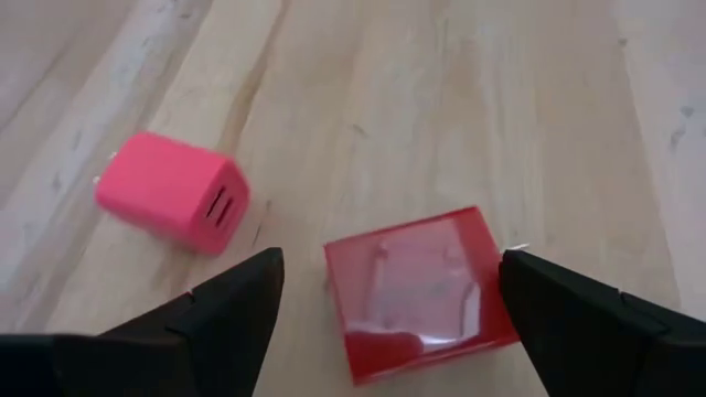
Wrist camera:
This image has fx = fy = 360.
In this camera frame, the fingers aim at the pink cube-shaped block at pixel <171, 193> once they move up.
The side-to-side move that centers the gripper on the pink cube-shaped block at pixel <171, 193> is 7 centimeters to the left.
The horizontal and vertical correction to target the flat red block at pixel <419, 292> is 1 centimeter to the right and 1 centimeter down.
